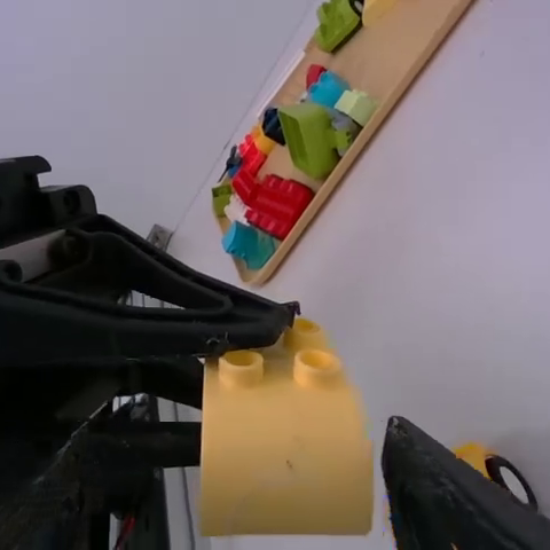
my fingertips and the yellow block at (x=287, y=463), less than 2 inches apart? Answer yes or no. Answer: Yes
